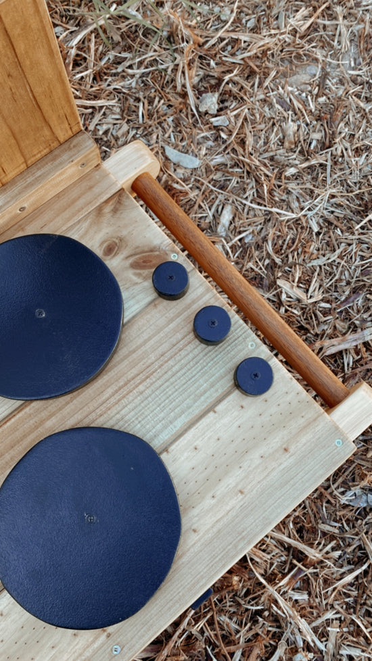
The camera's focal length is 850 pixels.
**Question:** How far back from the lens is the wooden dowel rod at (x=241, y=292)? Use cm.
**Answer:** 87.3

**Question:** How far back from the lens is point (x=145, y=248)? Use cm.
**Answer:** 89.4

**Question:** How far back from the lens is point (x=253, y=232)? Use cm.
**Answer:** 119.2

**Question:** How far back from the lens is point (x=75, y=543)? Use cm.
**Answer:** 80.4

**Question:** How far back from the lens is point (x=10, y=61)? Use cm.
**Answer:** 74.8

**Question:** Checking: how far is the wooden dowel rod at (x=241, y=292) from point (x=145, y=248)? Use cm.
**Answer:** 11.2

